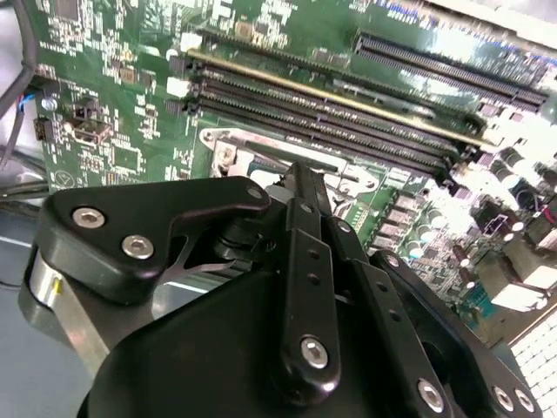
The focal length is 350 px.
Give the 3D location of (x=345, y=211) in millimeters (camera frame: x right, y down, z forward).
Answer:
(40, 3, 206)

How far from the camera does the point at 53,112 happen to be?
0.190 m

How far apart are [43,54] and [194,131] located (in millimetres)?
82

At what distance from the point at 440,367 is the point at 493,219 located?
126 millimetres

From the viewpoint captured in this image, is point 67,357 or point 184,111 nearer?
point 184,111

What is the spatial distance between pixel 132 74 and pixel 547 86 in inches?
7.81

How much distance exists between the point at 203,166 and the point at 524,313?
0.697 feet

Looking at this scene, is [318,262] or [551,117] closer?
[318,262]

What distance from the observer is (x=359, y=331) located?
0.281 feet

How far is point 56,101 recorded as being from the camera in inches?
7.33

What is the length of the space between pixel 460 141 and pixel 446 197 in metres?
0.039

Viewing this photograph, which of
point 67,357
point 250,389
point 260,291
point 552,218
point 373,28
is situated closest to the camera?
point 250,389

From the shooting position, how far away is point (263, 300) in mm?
82

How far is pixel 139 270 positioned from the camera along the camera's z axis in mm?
69

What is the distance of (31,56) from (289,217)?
0.148 metres

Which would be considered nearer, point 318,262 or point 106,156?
point 318,262

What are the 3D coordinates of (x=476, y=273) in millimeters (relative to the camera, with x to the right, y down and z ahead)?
(131, 44, 226)

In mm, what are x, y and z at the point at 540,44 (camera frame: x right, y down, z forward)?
(68, -42, 88)

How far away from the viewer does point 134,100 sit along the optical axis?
181 millimetres

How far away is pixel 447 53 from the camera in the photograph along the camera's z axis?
152 millimetres

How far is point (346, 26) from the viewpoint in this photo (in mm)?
151

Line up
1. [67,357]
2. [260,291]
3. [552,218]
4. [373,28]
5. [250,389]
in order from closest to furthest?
[250,389], [260,291], [373,28], [552,218], [67,357]

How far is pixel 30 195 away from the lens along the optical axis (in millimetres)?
238
